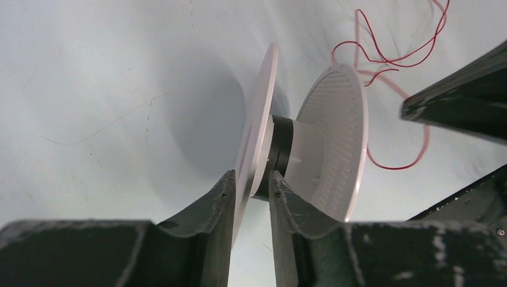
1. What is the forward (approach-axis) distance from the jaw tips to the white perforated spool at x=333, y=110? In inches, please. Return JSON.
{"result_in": 3}
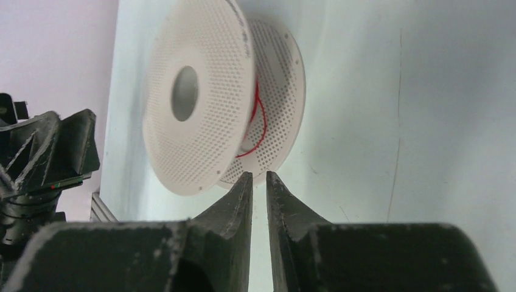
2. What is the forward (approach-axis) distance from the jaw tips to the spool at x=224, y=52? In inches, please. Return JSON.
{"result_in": 4}
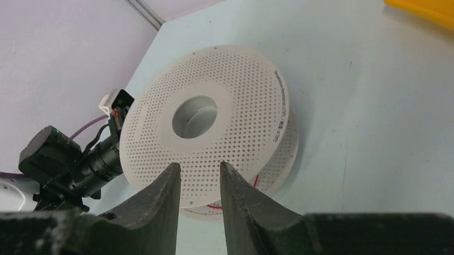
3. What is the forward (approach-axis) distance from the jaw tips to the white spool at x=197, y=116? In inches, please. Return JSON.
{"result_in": 5}
